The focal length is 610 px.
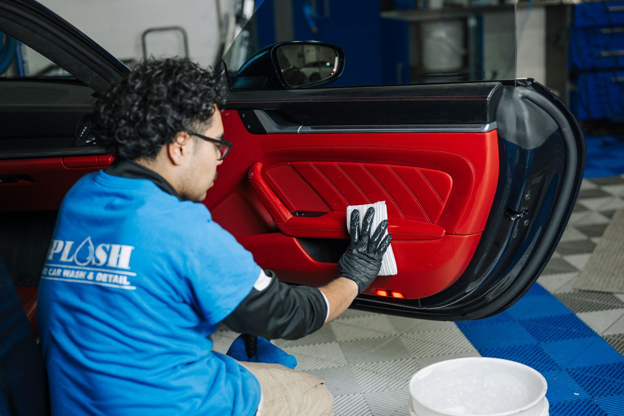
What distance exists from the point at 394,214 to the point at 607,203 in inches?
118

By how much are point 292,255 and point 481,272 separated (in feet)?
1.79

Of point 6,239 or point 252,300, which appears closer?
point 252,300

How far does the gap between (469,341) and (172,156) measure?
156cm

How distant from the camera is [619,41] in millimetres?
6679

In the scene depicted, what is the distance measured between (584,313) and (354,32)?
1502mm

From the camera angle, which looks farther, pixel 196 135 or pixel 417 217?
pixel 417 217

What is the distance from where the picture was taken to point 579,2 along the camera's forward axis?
6697 millimetres

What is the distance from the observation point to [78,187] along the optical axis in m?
1.20

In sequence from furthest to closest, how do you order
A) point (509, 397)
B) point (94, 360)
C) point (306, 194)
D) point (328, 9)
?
point (328, 9), point (306, 194), point (509, 397), point (94, 360)

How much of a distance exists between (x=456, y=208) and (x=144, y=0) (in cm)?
477

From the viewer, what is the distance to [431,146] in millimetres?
1544

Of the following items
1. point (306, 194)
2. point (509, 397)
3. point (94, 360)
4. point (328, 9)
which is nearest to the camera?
point (94, 360)

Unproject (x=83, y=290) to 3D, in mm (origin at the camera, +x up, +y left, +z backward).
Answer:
(-149, 415, -1098)

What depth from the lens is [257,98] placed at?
1774 millimetres

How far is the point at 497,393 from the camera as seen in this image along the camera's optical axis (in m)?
1.51

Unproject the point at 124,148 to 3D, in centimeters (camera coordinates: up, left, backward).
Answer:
(12, 36, -116)

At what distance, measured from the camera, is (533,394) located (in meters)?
1.43

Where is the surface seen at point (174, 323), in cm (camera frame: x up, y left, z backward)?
(-21, 25, -112)

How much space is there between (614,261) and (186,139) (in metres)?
2.58

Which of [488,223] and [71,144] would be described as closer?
[488,223]

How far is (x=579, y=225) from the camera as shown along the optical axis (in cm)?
369

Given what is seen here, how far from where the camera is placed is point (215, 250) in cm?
110
